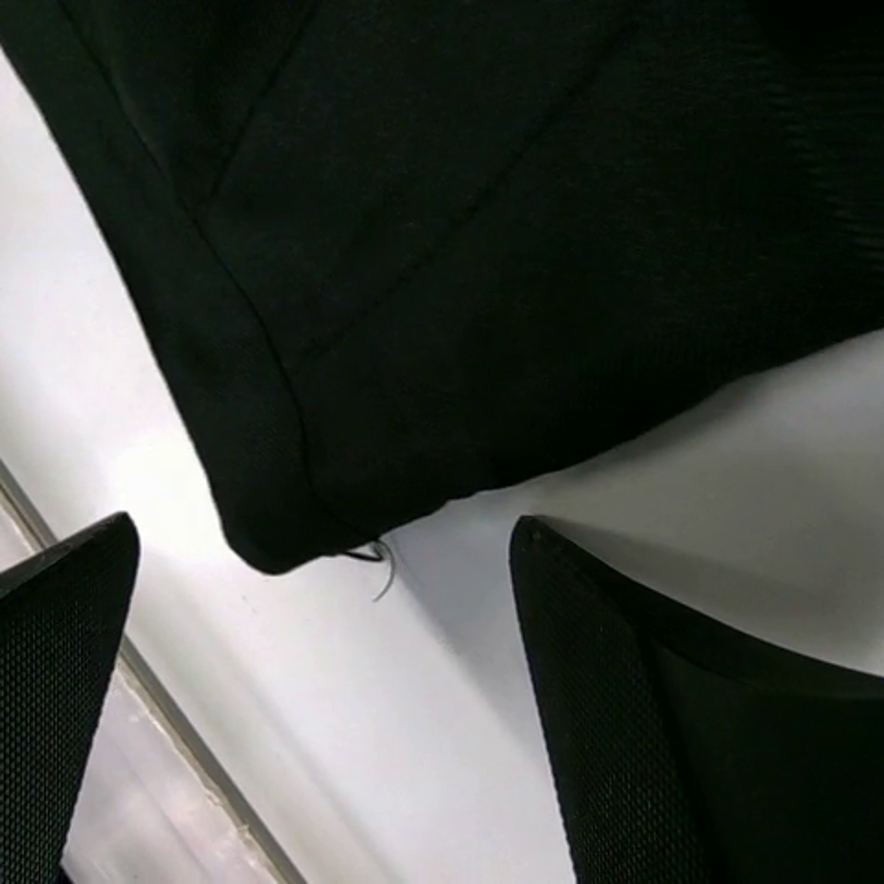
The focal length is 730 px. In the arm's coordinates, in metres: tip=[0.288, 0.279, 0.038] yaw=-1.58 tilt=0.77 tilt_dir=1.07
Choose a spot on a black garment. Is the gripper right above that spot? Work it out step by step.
Black garment: at (439, 247)
Going straight down, the gripper lands at: (359, 504)
Error right in the picture ≈ 0.012 m
Error up in the picture ≈ 0.056 m
Picture right, in the arm's axes = (cos(yaw), sin(yaw)) = (cos(-1.58), sin(-1.58)) = (-0.009, -1.000)
Picture up, in the arm's axes = (-sin(yaw), cos(yaw)) = (1.000, -0.009)
Move = error right × picture right + error up × picture up = 0.012 × (-0.009, -1.000) + 0.056 × (1.000, -0.009) = (0.056, -0.013) m
New position = tip + move = (0.288, 0.279) + (0.056, -0.013) = (0.344, 0.266) m
Distance to move = √(0.056² + (-0.013)²) = 0.057 m
Lined up (within 0.02 m)? 0.057 ≥ 0.02, so no
